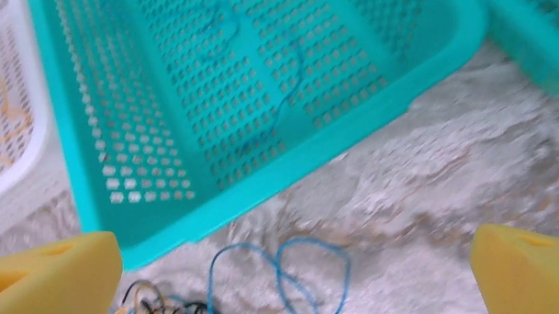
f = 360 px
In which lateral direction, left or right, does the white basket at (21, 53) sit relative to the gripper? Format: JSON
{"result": "left"}
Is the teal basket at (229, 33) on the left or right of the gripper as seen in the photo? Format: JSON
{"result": "left"}
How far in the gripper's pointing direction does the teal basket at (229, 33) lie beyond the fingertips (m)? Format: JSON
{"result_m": 0.283}
